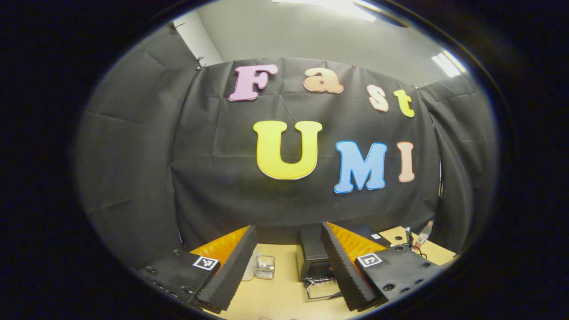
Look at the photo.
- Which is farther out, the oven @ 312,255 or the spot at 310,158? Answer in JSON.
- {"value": "spot at 310,158"}
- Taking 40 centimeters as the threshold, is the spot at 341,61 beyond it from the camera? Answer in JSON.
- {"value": true}
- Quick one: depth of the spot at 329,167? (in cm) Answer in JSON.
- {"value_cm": 72}
